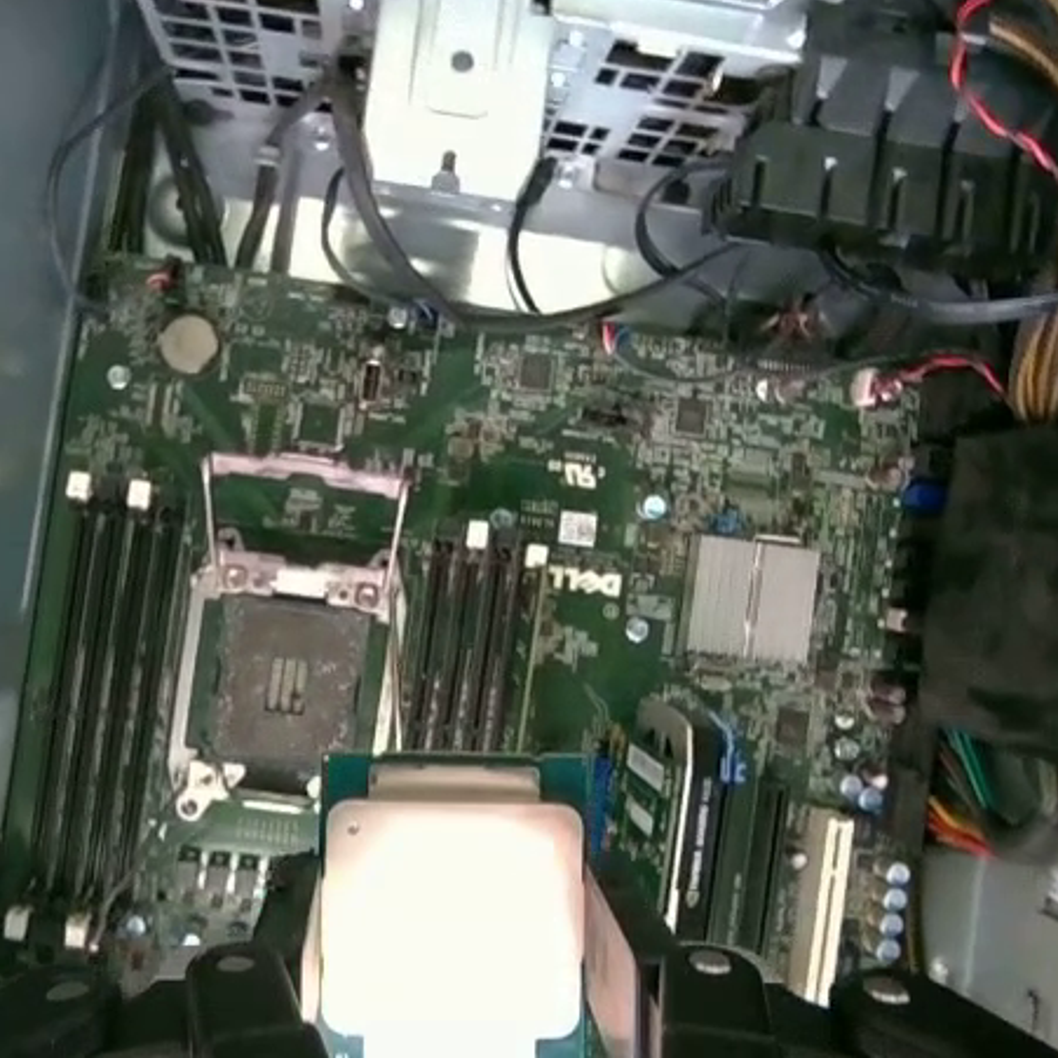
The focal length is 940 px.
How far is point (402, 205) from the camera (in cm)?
34.7
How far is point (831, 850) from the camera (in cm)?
32.1
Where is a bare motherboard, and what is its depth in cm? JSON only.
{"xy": [353, 529], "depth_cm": 33.0}
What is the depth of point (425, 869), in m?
0.147
